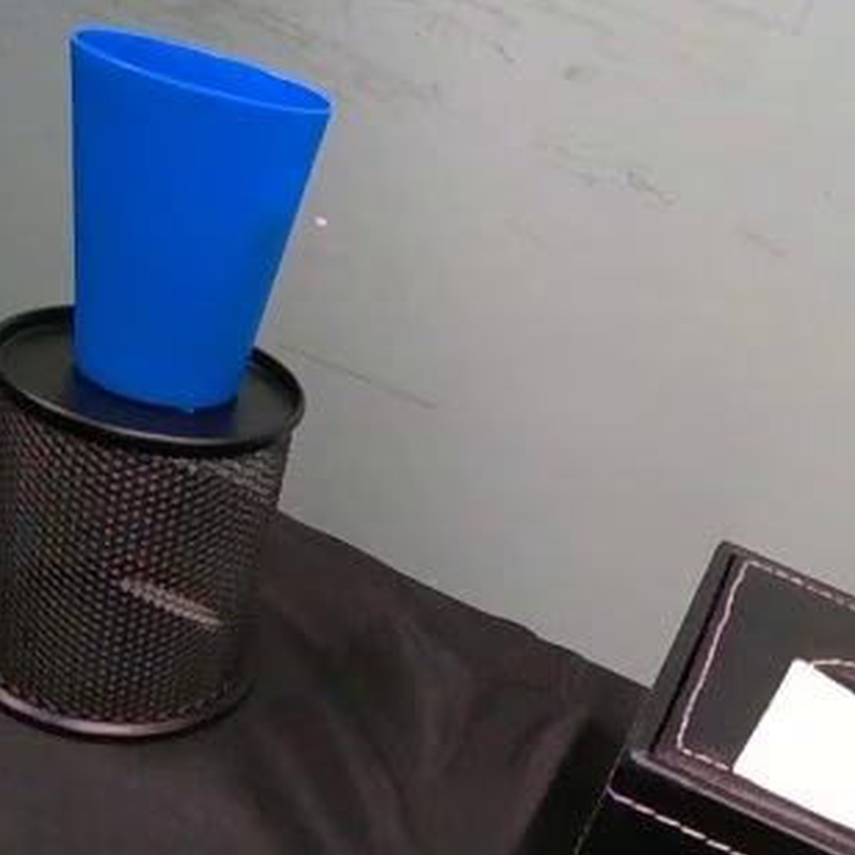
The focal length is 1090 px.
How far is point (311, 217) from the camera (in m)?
0.713
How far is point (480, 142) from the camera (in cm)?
66.2
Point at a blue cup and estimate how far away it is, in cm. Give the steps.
Location: (192, 139)
Edges: (75, 194), (278, 259)
Apparent size = sqrt((278 - 75)**2 + (259 - 194)**2) = 213 px
Real size ~ 5.1 cm
Depth = focal length * real size / apparent size = 1090 * 5.1 / 213 = 26.1 cm
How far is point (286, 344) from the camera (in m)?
0.754
